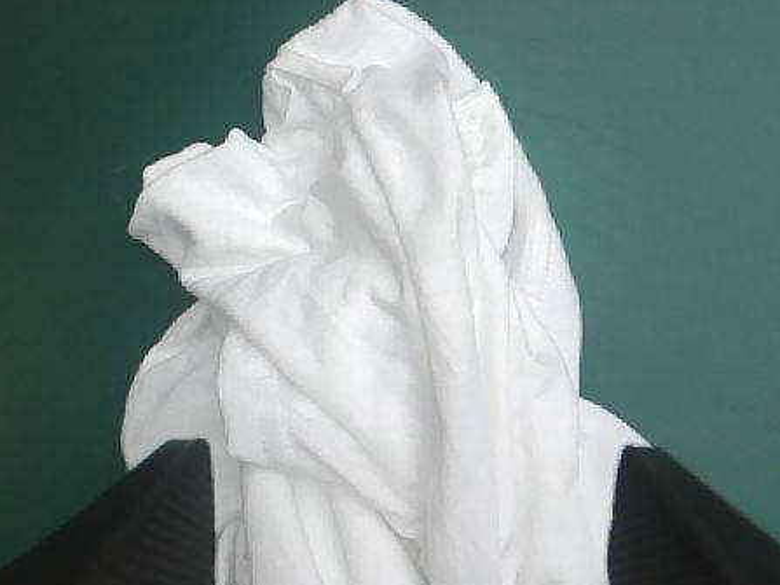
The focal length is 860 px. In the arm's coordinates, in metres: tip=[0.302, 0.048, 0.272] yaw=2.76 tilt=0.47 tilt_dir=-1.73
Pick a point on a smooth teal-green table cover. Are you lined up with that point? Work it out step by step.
Smooth teal-green table cover: pixel (728, 77)
Where the gripper would land: (446, 443)
Error right in the picture ≈ 0.093 m
Error up in the picture ≈ 0.125 m
Picture right, in the arm's axes = (cos(yaw), sin(yaw)) = (cos(2.76), sin(2.76)) = (-0.928, 0.372)
Picture up, in the arm's axes = (-sin(yaw), cos(yaw)) = (-0.372, -0.928)
Move = error right · picture right + error up · picture up = 0.093 · (-0.928, 0.372) + 0.125 · (-0.372, -0.928) = (-0.133, -0.081) m
Target = tip + move = (0.302, 0.048) + (-0.133, -0.081) = (0.169, -0.033) m
Length of the move = √((-0.133)² + (-0.081)²) = 0.156 m
Lined up (within 0.02 m)? 0.156 ≥ 0.02, so no
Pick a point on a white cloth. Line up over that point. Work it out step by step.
White cloth: pixel (372, 360)
Where the gripper would land: (446, 443)
Error right in the picture ≈ -0.020 m
Error up in the picture ≈ 0.020 m
Picture right, in the arm's axes = (cos(yaw), sin(yaw)) = (cos(2.76), sin(2.76)) = (-0.928, 0.372)
Picture up, in the arm's axes = (-sin(yaw), cos(yaw)) = (-0.372, -0.928)
Move = error right · picture right + error up · picture up = -0.020 · (-0.928, 0.372) + 0.020 · (-0.372, -0.928) = (0.011, -0.026) m
Target = tip + move = (0.302, 0.048) + (0.011, -0.026) = (0.313, 0.022) m
Length of the move = √(0.011² + (-0.026)²) = 0.028 m
Lined up to begin with (within 0.02 m)? 0.028 ≥ 0.02, so no
